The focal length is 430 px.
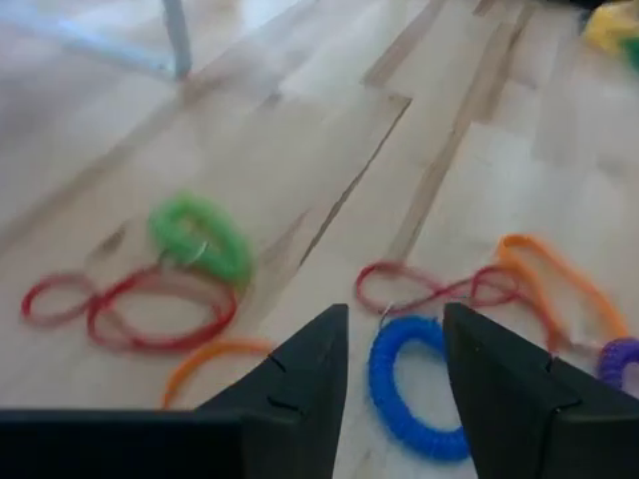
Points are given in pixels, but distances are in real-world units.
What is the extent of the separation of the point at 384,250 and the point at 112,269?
0.13 m

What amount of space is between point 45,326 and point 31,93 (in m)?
0.18

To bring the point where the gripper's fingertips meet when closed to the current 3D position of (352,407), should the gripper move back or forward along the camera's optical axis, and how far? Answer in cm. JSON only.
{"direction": "forward", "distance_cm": 5.6}

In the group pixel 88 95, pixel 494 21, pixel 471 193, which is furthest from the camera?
pixel 494 21

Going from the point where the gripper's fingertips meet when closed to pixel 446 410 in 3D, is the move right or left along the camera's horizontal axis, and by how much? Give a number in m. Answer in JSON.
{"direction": "right", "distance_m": 0.029}

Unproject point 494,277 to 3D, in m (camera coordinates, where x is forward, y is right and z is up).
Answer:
(0.206, 0.087, -0.019)

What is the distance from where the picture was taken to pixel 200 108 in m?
0.28

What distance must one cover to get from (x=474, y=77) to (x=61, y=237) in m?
0.30

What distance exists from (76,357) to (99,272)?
4.1 cm

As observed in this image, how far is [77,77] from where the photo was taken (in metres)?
0.30

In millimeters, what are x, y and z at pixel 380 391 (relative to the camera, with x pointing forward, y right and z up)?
(159, 23, -57)

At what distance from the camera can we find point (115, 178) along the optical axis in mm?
240

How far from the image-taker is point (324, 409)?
0.228 feet

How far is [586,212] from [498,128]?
0.279 feet

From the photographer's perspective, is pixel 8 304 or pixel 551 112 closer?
pixel 8 304

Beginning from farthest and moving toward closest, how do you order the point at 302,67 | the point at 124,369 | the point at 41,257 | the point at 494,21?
1. the point at 494,21
2. the point at 302,67
3. the point at 41,257
4. the point at 124,369

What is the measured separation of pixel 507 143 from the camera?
0.913ft

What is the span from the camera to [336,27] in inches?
14.66

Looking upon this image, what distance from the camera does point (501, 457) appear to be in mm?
72

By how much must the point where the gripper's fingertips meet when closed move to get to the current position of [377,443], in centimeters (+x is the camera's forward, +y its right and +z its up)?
(4.8, 0.1, -5.5)

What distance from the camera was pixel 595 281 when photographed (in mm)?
206

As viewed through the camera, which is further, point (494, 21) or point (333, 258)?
point (494, 21)

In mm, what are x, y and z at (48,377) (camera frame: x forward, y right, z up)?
(169, -100, -52)

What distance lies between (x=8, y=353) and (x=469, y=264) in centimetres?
20.0

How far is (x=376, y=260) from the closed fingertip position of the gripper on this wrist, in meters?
0.10

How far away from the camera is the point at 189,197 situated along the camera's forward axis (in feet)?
0.75

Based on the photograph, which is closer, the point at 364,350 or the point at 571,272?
the point at 364,350
